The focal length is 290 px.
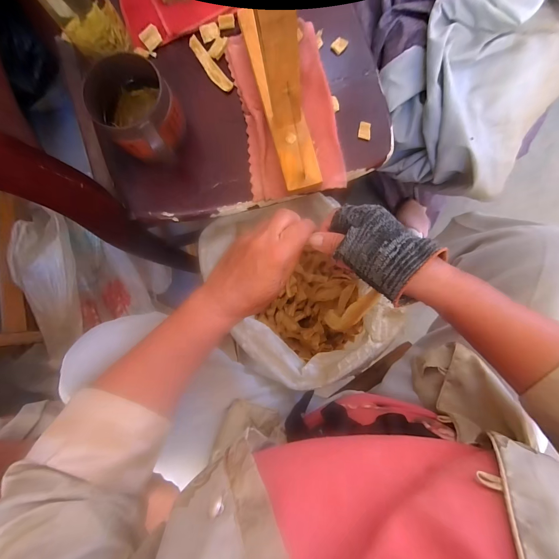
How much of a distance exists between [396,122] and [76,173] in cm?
52.0

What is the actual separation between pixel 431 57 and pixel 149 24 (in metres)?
0.42

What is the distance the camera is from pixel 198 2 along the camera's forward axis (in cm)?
40.7

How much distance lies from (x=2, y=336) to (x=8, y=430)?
0.29m

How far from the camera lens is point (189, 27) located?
406 millimetres

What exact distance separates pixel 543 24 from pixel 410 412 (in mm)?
685

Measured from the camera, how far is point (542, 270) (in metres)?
0.34

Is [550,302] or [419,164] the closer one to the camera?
[550,302]

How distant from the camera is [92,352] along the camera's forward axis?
315mm

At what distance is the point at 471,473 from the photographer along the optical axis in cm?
18.7

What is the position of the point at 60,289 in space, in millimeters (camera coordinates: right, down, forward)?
(-465, 21, 608)

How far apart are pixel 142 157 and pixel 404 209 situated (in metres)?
0.66

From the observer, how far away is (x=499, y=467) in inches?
7.31

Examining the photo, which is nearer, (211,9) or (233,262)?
(233,262)

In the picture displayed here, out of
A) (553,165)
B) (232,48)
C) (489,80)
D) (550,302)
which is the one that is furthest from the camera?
(553,165)

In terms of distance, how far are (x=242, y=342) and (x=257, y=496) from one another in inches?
9.31

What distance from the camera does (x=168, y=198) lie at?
38.5 centimetres

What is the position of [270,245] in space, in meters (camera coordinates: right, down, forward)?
(-0.009, -0.033, 0.273)

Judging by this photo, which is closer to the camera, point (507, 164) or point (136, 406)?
point (136, 406)

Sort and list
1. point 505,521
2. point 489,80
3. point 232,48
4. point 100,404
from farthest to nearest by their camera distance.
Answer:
point 489,80, point 232,48, point 100,404, point 505,521

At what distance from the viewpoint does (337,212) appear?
0.28 m

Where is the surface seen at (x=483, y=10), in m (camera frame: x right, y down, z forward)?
(0.303, -0.401, 0.426)

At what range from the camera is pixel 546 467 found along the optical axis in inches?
7.33
